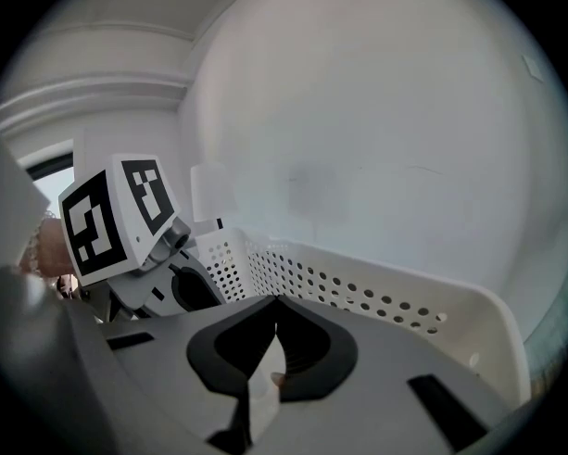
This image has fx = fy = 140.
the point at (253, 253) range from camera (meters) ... 0.238
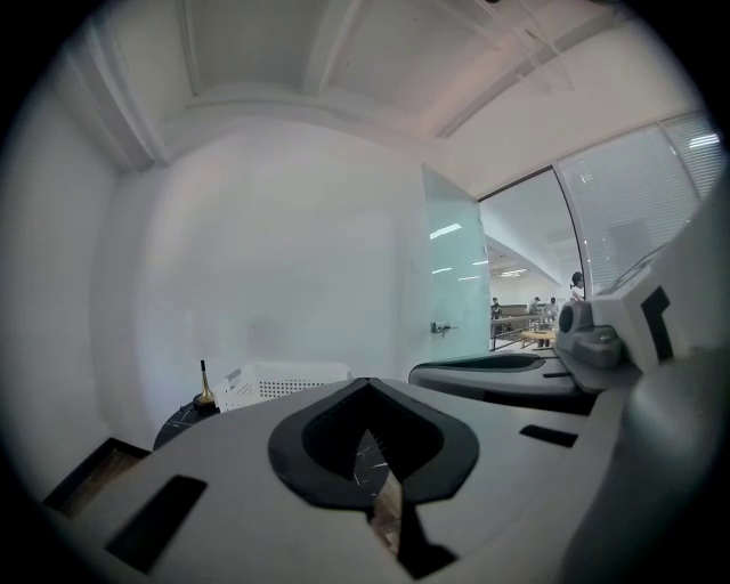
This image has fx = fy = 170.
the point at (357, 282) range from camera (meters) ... 1.058
